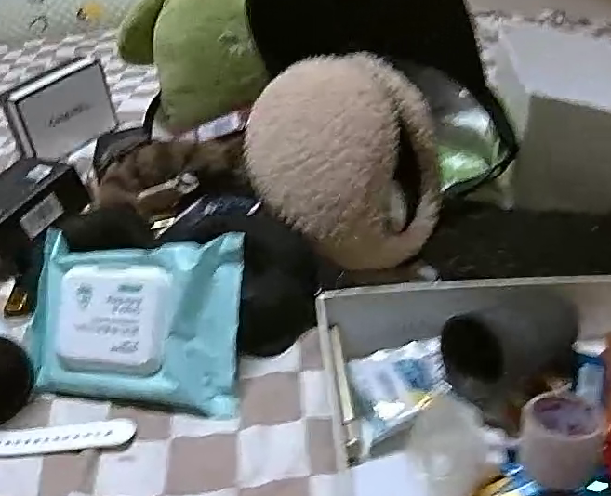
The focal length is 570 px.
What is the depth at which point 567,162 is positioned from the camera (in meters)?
0.443

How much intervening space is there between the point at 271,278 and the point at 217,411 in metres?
0.092

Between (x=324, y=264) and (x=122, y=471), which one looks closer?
(x=122, y=471)

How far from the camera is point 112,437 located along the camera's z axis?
0.295 m

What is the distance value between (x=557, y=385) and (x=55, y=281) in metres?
0.315

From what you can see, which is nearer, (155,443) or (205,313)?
(155,443)

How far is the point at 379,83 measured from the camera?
0.379 m

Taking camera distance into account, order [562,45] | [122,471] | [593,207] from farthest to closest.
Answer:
[562,45]
[593,207]
[122,471]

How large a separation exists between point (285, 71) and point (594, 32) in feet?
3.161

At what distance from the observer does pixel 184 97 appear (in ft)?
1.634

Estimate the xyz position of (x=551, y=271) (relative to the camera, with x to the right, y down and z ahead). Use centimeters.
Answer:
(17.9, 0.9, 39.1)

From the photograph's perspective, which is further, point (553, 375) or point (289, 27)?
point (289, 27)

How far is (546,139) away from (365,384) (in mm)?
266

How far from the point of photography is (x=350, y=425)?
288mm

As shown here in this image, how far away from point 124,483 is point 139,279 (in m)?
0.119

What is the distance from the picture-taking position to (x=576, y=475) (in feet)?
0.780

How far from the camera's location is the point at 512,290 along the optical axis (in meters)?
0.340

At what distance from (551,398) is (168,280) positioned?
8.72 inches

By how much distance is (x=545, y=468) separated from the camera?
0.792ft

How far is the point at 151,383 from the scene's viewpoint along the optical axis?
1.033ft

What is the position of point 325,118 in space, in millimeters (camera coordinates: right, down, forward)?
(15, -85, 372)

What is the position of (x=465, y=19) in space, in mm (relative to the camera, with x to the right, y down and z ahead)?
(126, -177, 404)

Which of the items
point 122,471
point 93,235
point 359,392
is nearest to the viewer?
point 122,471
